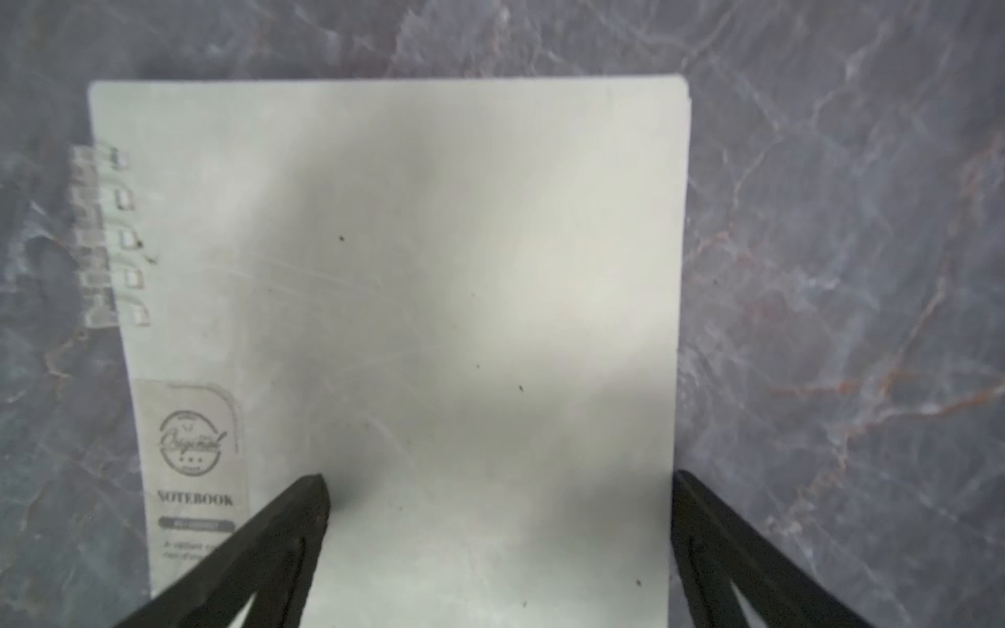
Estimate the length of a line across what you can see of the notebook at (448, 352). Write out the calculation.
Actual size ~ 15.3 cm
Endpoints: (123, 352), (676, 352)
Size in the image = 676 - 123 = 553 px
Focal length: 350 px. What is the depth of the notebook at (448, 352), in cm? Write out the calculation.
Distance from the camera = focal length * actual size / size in the image = 350 * 15.3 / 553 = 9.7 cm
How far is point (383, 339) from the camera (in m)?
0.10
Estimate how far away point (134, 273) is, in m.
0.10
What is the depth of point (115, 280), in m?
0.10
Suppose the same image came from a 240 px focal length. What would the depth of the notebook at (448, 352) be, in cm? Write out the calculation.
Distance from the camera = focal length * actual size / size in the image = 240 * 15.3 / 553 = 6.6 cm
